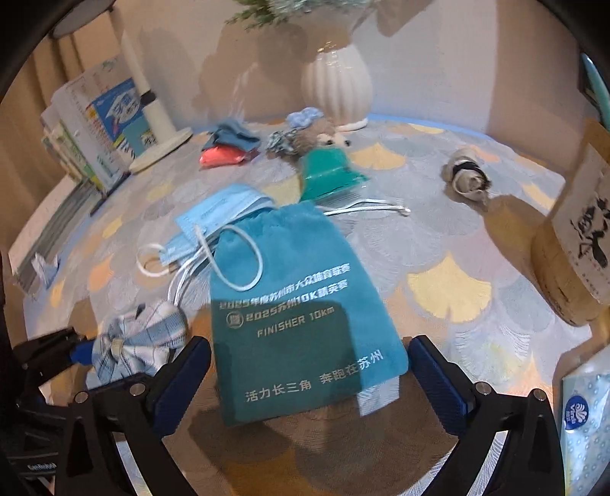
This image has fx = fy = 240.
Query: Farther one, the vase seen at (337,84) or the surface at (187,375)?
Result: Farther: the vase seen at (337,84)
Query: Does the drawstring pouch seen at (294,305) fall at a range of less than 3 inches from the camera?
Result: no
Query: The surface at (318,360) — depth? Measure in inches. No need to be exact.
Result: Depth: 4 inches.
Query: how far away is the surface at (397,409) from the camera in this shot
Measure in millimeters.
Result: I'd say 92 millimeters.
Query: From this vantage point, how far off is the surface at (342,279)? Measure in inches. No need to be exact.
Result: Close to 5 inches.
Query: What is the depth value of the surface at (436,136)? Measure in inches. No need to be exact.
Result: Its depth is about 9 inches.
